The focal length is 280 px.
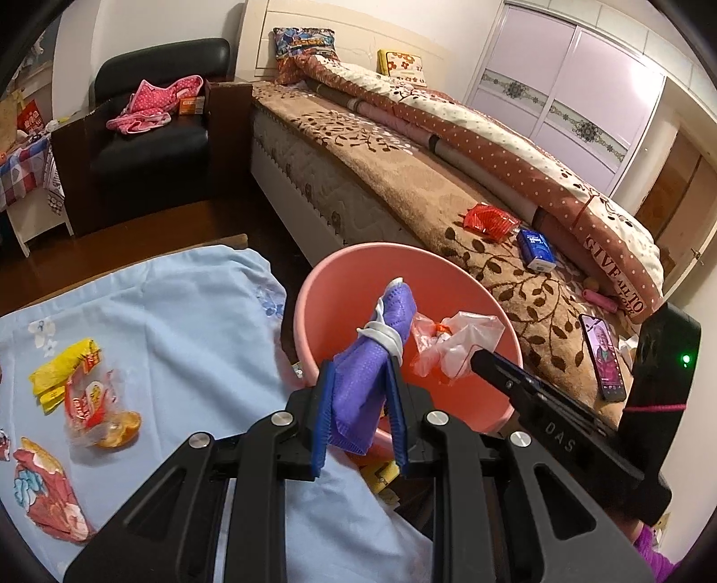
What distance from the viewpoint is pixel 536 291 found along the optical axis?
0.358 metres

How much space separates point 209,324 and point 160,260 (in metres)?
0.098

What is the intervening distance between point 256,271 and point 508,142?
0.567 m

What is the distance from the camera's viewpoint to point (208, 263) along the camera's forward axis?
251 mm

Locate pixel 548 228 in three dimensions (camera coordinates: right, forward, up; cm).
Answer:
(39.5, 46.4, 13.9)

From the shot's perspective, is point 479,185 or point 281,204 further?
point 281,204

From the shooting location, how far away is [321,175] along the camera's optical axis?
2.141 feet

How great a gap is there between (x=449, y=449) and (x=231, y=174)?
4.268ft

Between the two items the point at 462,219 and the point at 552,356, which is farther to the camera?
the point at 462,219

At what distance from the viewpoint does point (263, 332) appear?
22.7 cm

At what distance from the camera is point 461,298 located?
1.026ft

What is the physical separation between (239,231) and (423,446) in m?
1.104

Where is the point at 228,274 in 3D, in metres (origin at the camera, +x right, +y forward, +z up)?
(-0.129, 0.251, 0.021)

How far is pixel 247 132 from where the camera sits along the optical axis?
0.958 meters

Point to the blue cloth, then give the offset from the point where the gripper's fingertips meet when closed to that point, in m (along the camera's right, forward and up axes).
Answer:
[188,314], offset (-0.155, 0.086, 0.018)

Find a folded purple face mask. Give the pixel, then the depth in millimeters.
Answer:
(376,354), 124 millimeters

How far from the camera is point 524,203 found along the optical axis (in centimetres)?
48.6

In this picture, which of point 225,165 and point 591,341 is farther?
point 225,165

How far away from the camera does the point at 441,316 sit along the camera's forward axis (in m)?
0.334
